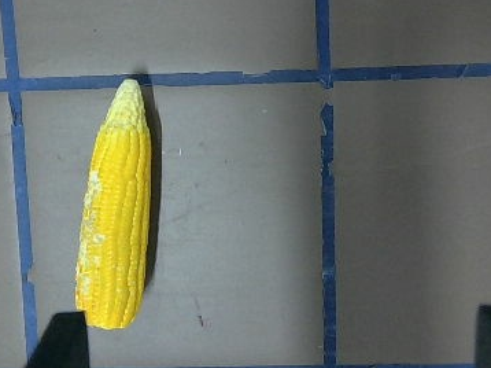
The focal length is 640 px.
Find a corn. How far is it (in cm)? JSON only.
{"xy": [111, 254], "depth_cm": 45.6}
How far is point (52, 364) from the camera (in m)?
0.122
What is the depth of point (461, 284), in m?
0.499
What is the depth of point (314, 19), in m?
0.475
